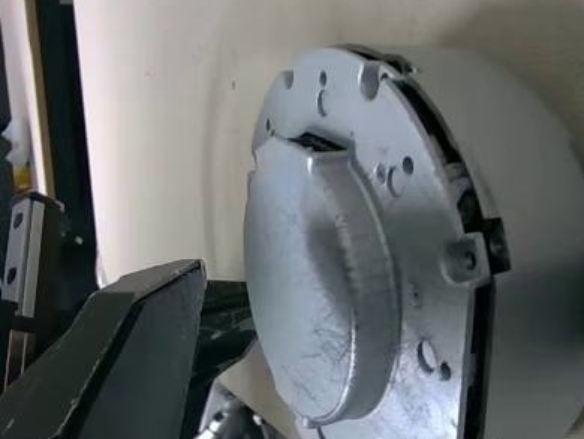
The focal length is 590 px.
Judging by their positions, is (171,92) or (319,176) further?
(171,92)

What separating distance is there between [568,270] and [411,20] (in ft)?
0.256

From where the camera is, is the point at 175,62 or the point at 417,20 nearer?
the point at 417,20

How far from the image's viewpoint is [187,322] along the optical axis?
0.101 metres

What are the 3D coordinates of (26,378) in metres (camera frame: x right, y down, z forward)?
(-0.029, 0.018, 0.067)

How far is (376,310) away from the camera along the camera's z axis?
0.094m

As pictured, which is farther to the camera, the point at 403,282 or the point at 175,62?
the point at 175,62

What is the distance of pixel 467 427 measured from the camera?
0.089m

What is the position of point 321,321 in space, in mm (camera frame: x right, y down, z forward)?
(5, 18, 105)

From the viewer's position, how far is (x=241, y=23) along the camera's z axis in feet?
0.749

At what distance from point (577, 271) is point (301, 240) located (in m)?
0.046

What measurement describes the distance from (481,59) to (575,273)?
43 millimetres

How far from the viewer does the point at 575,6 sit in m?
0.099

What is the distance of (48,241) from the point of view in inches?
7.14

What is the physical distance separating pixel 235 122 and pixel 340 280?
0.163 m

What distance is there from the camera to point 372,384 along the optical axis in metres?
0.099

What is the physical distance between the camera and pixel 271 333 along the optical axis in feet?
0.420
